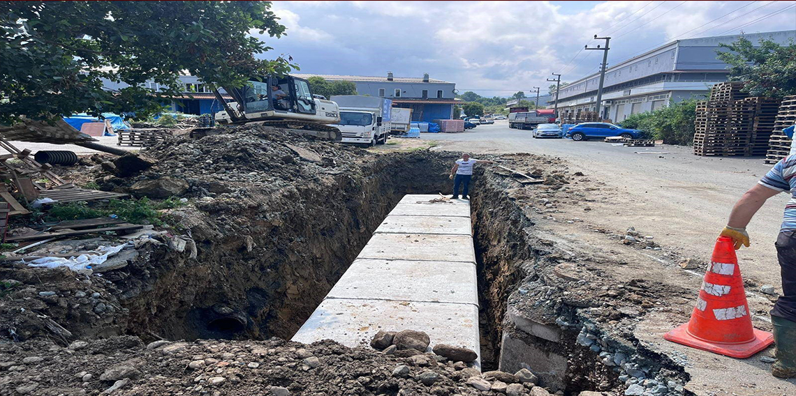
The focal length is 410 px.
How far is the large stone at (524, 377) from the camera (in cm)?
300.6
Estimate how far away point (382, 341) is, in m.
3.350
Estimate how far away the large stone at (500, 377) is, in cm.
284.4
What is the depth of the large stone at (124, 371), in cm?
242.2
